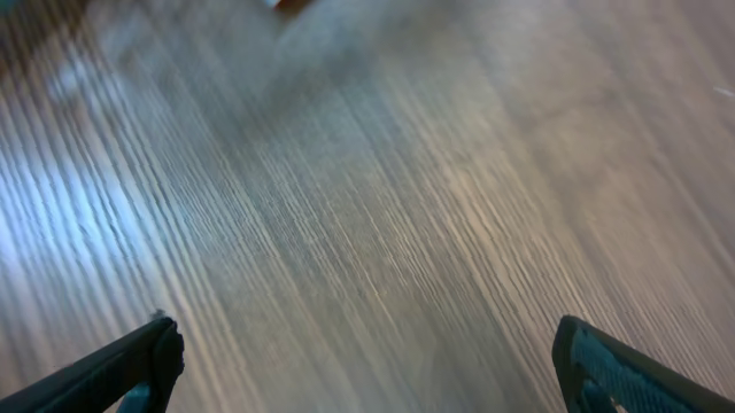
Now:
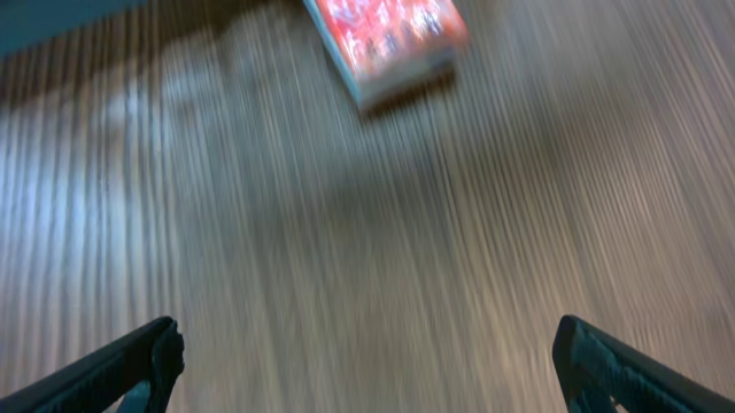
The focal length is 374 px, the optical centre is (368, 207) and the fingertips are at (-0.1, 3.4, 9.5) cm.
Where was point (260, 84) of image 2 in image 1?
[181, 14]
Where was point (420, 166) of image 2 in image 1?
[343, 46]
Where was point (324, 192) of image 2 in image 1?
[265, 88]
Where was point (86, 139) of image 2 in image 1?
[52, 110]
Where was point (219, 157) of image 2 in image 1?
[171, 89]
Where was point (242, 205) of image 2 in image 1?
[203, 123]
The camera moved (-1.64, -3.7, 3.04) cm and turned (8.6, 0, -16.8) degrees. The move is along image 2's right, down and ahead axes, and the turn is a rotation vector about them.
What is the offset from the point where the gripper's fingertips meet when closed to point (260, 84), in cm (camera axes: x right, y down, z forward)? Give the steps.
Same point in image 1: (181, 14)
Lens distortion: small
With the camera's turn undone = (181, 14) rotated by (-8.6, 0, 16.8) degrees = (246, 38)
Parallax in y = 38 − 84 = -46 px
Pixels from centre = 38 − 207 = -169 px
Depth = (focal length × move down − pixels from centre × move ahead) / parallax = (374 × (-3.7) − (-169) × 3.04) / (-46) = (-1383.8 − (-513.76)) / (-46) = -870.04 / (-46) = 18.9 cm
Right of the camera = (x − centre x) × depth / focal length = (260 − 368) × 18.9 / 374 = -5.5 cm
Down from the camera = (y − centre y) × depth / focal length = (84 − 207) × 18.9 / 374 = -6.2 cm
From the fingertips = (right, down, depth) − fingertips = (-5.5, -6.2, 18.9) − (-0.1, 3.4, 9.5) = (-5.4, -9.6, 9.4) cm
Would closing now pinch that exact spot? no
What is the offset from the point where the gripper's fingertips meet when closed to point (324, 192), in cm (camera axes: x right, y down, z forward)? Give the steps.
Same point in image 1: (265, 88)
Lens distortion: small
With the camera's turn undone = (265, 88) rotated by (-8.6, 0, 16.8) degrees = (298, 123)
Parallax in y = 123 − 192 = -69 px
Pixels from centre = 123 − 207 = -84 px
Depth = (focal length × move down − pixels from centre × move ahead) / parallax = (374 × (-3.7) − (-84) × 3.04) / (-69) = (-1383.8 − (-255.36)) / (-69) = -1128.44 / (-69) = 16.4 cm
Right of the camera = (x − centre x) × depth / focal length = (324 − 368) × 16.4 / 374 = -1.9 cm
Down from the camera = (y − centre y) × depth / focal length = (192 − 207) × 16.4 / 374 = -0.7 cm
From the fingertips = (right, down, depth) − fingertips = (-1.9, -0.7, 16.4) − (-0.1, 3.4, 9.5) = (-1.8, -4.1, 6.9) cm
Would closing now pinch that exact spot? no
